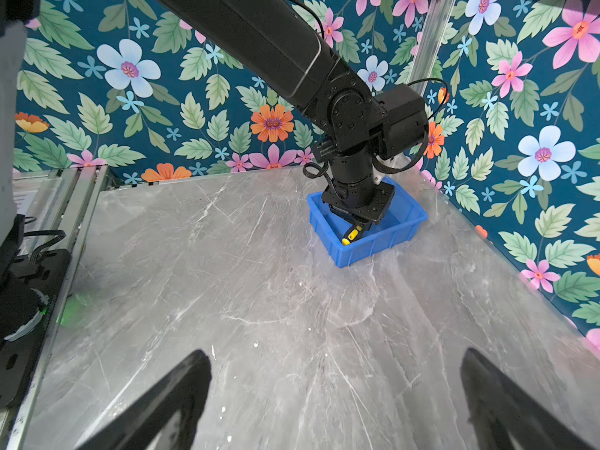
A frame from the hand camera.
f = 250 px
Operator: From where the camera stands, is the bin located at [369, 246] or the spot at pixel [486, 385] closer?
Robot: spot at pixel [486, 385]
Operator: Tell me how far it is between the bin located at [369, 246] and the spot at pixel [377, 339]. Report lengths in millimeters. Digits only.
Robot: 136
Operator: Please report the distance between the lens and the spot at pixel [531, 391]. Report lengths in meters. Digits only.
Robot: 0.310
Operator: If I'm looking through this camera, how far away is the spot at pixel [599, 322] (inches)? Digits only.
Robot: 13.9
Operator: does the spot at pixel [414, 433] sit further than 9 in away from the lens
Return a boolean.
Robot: True
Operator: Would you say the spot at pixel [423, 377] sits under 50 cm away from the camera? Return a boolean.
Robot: True
